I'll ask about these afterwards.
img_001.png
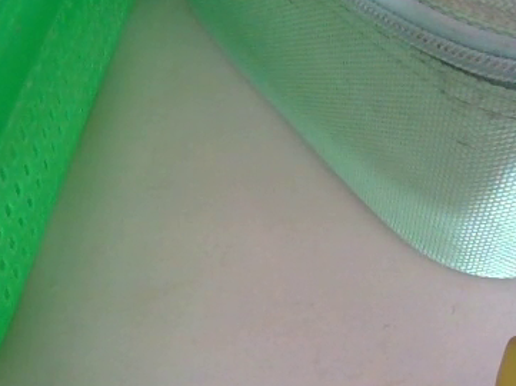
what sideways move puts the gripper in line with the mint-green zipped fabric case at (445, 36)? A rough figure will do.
5 cm to the right, roughly.
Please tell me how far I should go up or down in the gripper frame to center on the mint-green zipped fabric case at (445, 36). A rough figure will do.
Target offset 4 cm up.
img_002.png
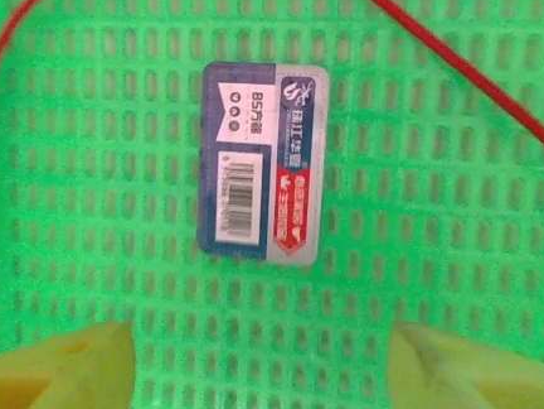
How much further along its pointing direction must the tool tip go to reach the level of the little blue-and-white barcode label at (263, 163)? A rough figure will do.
It's 5 cm.
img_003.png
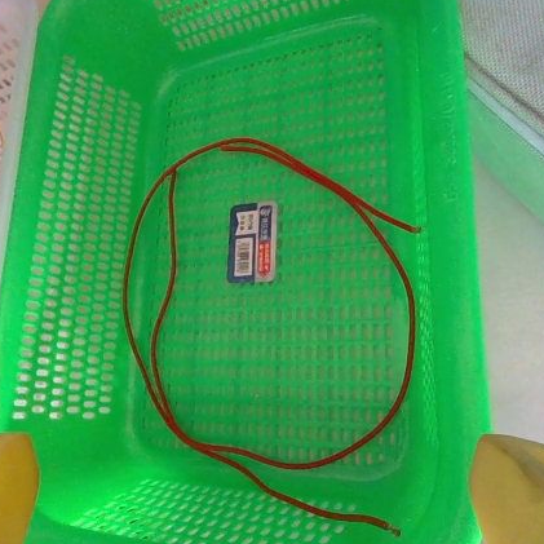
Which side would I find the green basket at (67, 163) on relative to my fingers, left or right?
From what I can see, left.
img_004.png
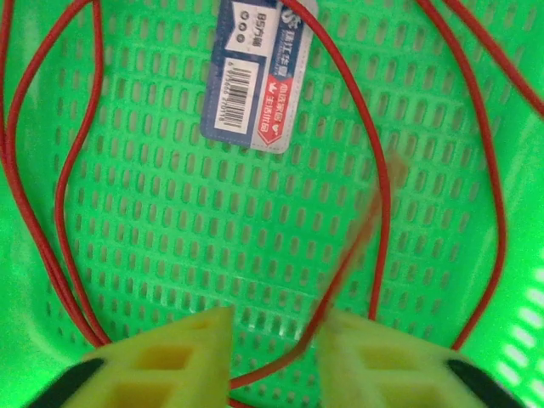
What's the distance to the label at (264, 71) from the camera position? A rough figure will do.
12 cm.
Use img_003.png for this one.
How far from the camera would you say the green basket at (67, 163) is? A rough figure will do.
Looks like 34 cm.
